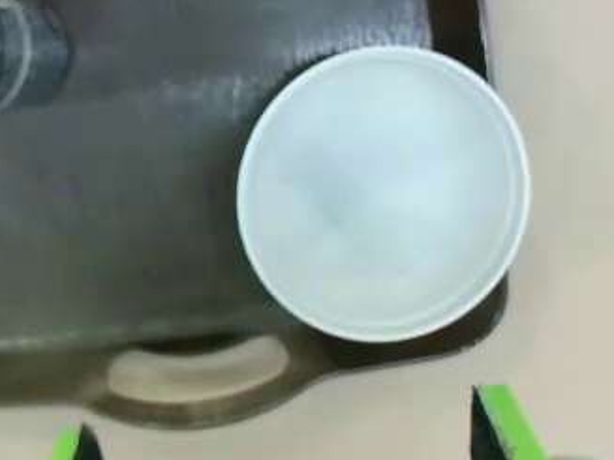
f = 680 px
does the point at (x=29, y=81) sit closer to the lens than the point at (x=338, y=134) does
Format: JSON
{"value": true}
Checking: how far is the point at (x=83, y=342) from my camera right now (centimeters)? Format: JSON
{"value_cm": 31.6}
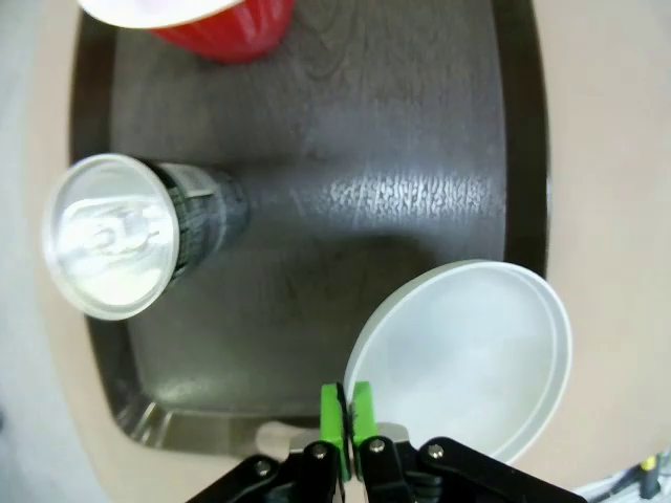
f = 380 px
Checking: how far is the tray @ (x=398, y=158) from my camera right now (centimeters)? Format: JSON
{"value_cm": 22.1}
